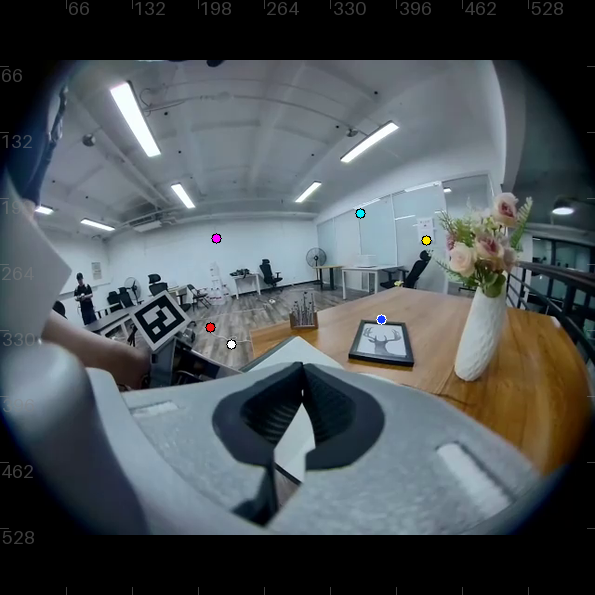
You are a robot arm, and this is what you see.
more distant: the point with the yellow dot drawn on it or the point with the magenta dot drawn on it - the point with the magenta dot drawn on it
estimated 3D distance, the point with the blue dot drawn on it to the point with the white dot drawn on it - 196 cm
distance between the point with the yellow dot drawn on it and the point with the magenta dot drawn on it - 577 cm
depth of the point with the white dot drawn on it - 182 cm
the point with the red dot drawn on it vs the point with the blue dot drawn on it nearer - the point with the blue dot drawn on it
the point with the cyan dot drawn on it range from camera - 341 cm
